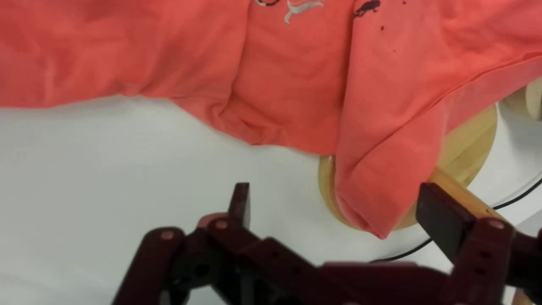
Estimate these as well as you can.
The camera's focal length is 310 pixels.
The spot at pixel x=48, y=56 sits 16.2 centimetres from the camera.
The camera's distance to the spot at pixel x=192, y=282 comes out to 11.3 centimetres.
Between the spot at pixel x=19, y=119 and the spot at pixel x=192, y=282, the distance is 16.0 centimetres.
In camera coordinates, the spot at pixel x=447, y=112 has a depth of 22.3 centimetres.
From the lens, the spot at pixel x=370, y=89 is about 20.6 centimetres away.
Measured from the camera, the farther of the spot at pixel x=19, y=119 and the spot at pixel x=104, y=207 is the spot at pixel x=104, y=207.
In this image, the depth of the spot at pixel x=135, y=166 is roughly 22.2 centimetres.
From the spot at pixel x=370, y=89 to the spot at pixel x=104, y=207 it is 20.9 centimetres.
